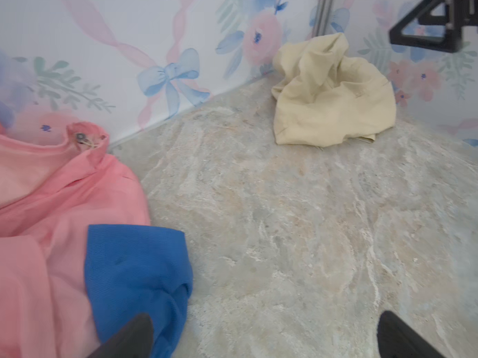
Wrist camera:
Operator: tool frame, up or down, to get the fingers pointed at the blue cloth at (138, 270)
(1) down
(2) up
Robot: 1
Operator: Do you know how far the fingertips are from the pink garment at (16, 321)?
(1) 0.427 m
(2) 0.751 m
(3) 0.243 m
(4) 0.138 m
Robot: 3
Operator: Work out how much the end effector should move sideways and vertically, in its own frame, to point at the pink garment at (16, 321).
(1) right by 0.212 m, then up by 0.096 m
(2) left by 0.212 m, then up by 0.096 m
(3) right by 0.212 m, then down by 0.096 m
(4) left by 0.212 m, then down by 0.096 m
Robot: 4
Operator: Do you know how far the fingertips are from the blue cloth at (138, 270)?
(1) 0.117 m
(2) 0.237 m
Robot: 2
